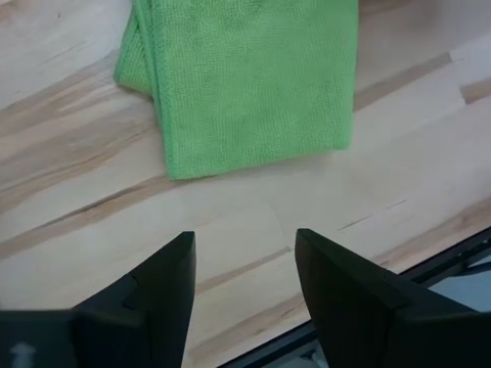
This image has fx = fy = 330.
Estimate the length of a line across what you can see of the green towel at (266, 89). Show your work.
Real size ~ 14.2 cm
Opposite edges: (136, 89), (352, 89)
Apparent size = 352 - 136 = 216 px
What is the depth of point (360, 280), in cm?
6.9
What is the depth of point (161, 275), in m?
0.072
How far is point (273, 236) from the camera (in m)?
0.237
